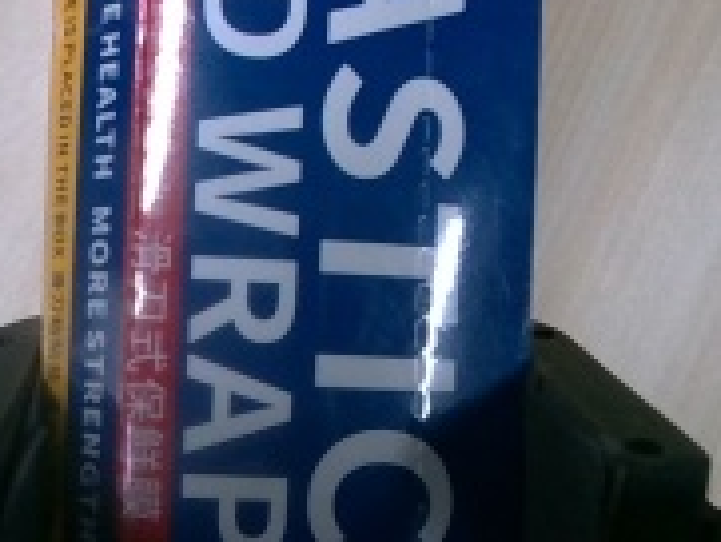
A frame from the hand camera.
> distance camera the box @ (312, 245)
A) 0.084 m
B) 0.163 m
A
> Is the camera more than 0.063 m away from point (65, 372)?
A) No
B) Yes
B
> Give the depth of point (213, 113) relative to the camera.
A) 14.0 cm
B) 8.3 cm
B
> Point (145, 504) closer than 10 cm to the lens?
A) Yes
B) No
A
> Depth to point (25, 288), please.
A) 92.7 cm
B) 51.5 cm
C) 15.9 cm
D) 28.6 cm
C
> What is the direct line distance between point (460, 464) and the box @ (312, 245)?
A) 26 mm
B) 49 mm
A
